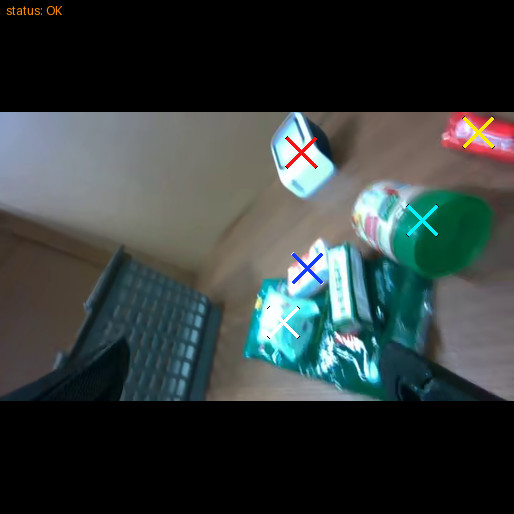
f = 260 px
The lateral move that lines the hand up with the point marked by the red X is 77 mm to the right.
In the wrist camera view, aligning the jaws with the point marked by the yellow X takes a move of 197 mm to the right and 75 mm up.
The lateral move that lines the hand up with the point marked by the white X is 35 mm to the right.
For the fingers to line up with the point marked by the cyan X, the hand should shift 119 mm to the right.
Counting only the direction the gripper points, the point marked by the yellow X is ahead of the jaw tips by 183 mm.
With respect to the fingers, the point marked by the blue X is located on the right.
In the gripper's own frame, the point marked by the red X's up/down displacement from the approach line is 47 mm up.
